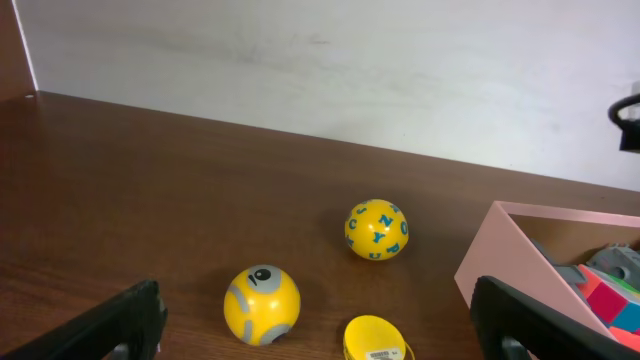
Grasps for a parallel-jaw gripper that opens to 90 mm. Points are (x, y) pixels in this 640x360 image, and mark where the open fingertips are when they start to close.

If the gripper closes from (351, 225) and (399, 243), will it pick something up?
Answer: No

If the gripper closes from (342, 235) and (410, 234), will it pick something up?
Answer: Yes

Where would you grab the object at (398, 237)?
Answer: [[347, 213], [405, 256]]

